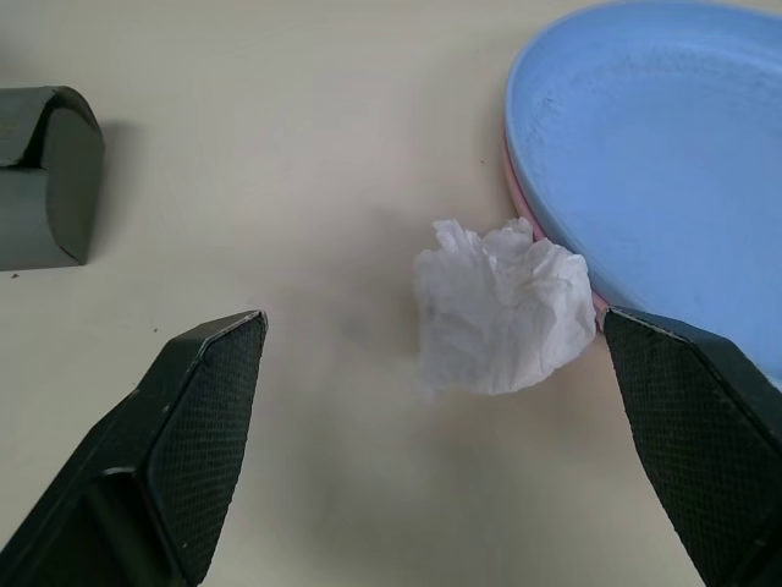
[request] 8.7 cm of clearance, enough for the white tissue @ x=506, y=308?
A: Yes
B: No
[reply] A
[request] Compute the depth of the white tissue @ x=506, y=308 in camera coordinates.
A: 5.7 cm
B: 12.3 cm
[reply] B
